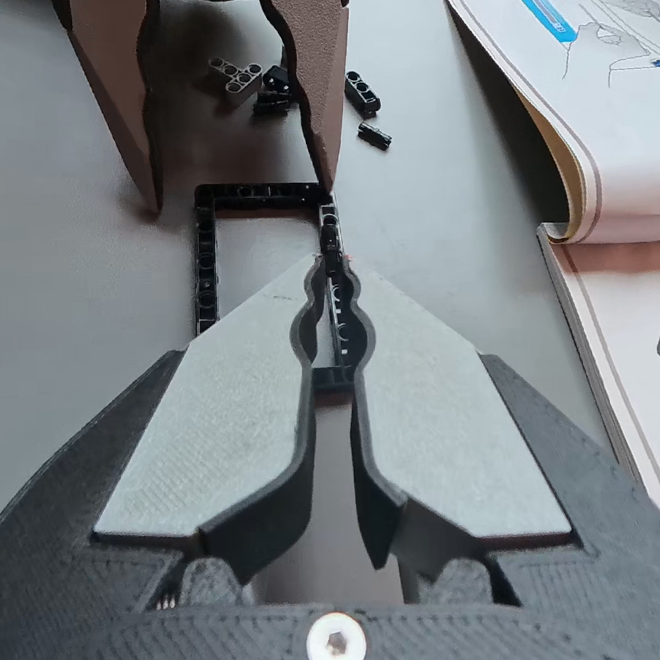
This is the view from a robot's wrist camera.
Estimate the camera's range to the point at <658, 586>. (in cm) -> roughly 6.0 cm
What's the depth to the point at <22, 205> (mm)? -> roughly 190 mm
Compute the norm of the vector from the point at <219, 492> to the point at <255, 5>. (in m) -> roughly 0.271 m
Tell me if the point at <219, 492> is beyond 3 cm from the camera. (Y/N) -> Y
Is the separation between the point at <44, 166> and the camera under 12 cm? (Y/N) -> N
